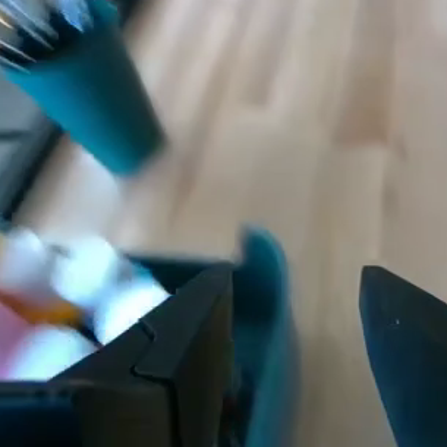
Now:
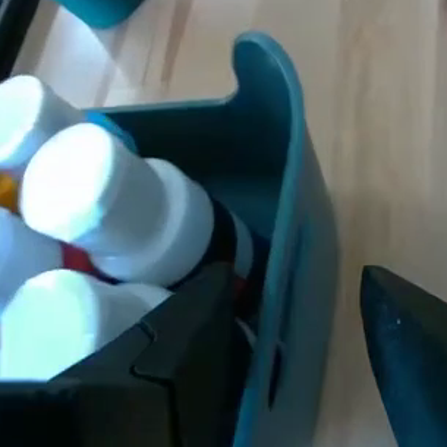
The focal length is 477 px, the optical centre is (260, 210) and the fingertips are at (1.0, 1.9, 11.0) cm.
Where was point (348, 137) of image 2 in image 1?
[313, 297]
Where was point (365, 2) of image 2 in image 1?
[331, 191]
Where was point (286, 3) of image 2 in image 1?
[273, 186]
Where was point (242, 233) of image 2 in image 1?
[235, 364]
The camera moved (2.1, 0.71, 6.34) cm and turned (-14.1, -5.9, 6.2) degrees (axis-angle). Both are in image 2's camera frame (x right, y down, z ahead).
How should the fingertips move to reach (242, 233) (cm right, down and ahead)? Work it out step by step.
Same point in image 1: (235, 364)
Lens distortion: small
Without the rotation = (235, 364) rotated by (14.1, 5.9, -6.2) degrees = (294, 241)
Parallax in x = 294 - 242 = 52 px
Pixels from centre = 294 - 260 = 34 px
Depth = (focal length * move right - pixels from centre * move ahead) / parallax = (477 * 2.1 - 34 * 6.34) / 52 = (1001.7 - 215.56) / 52 = 786.14 / 52 = 15.1 cm
Right of the camera = (x - centre x) * depth / focal length = (242 - 260) * 15.1 / 477 = -0.6 cm
Down from the camera = (y - centre y) * depth / focal length = (233 - 210) * 15.1 / 477 = 0.7 cm
From the fingertips = (right, down, depth) - fingertips = (-0.6, 0.7, 15.1) - (1.0, 1.9, 11.0) = (-1.6, -1.2, 4.1) cm
Between the fingers? no
